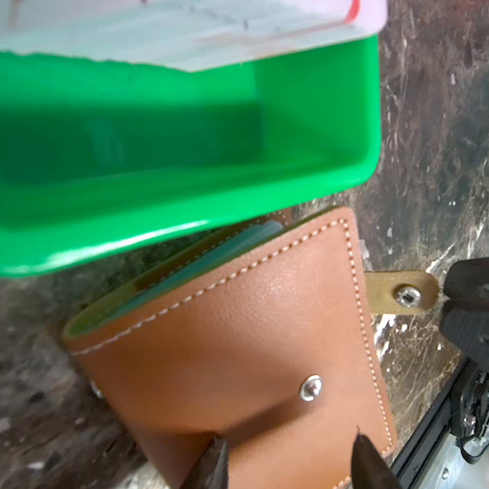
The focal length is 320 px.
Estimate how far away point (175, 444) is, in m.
0.087
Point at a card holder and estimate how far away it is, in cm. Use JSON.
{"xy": [234, 341], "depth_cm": 8.6}
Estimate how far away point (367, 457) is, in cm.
8.2
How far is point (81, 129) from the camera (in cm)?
7.5
